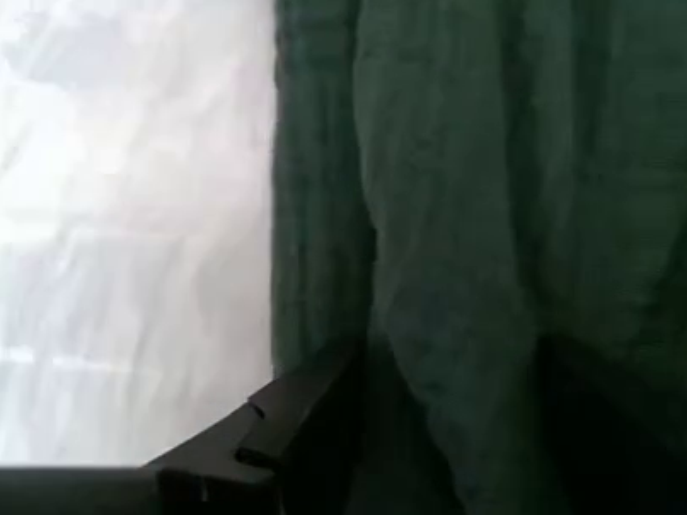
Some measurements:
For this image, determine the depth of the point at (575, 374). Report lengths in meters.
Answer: 0.083 m
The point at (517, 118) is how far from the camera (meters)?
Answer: 0.109 m
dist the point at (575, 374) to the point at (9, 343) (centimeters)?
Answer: 11.9 cm
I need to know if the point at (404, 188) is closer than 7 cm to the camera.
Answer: no
